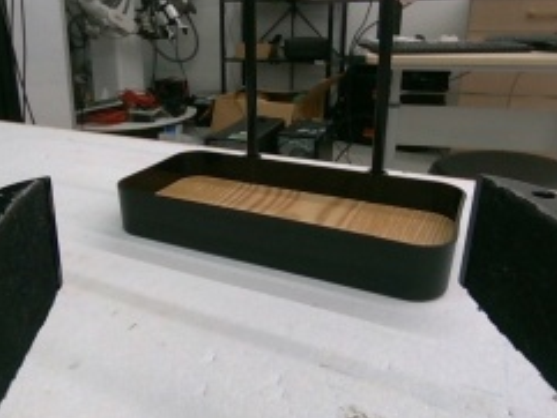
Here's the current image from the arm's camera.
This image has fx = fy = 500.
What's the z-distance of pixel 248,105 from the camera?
About 35.2 cm.
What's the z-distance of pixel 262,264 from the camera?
About 27.6 cm.
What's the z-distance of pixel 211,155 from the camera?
About 37.6 cm.
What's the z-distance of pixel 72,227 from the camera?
About 31.4 cm.
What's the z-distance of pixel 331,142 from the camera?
About 200.7 cm.
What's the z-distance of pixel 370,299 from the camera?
About 25.2 cm.
